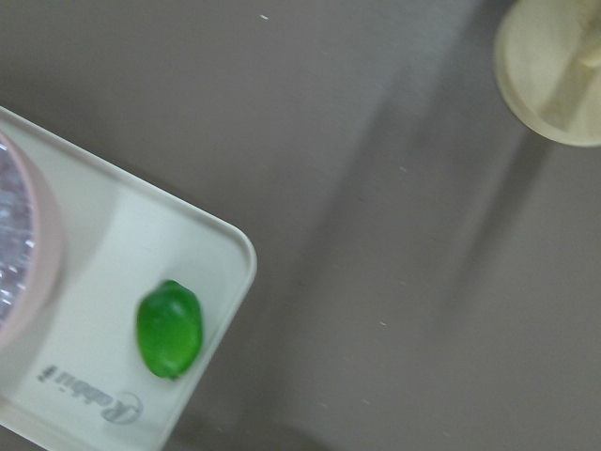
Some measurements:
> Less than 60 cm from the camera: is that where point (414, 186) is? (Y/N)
Y
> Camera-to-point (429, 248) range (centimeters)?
36.1 cm
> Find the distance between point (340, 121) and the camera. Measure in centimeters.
37.1 cm
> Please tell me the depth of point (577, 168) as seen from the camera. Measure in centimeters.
36.6 cm
